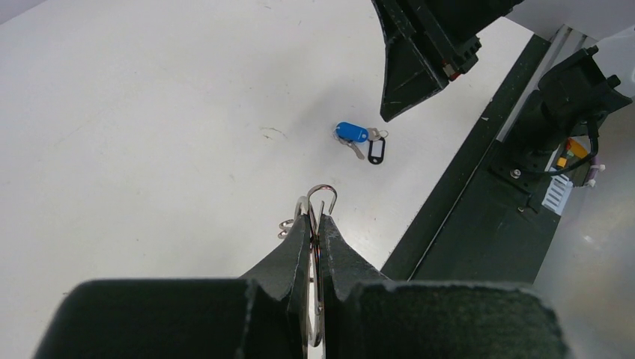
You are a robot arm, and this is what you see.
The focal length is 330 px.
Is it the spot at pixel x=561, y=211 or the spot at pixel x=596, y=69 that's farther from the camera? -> the spot at pixel x=561, y=211
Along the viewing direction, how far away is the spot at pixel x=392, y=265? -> about 40.8 cm
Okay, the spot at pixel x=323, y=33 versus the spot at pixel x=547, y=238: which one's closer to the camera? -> the spot at pixel x=547, y=238
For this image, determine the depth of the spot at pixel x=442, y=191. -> about 45.8 cm
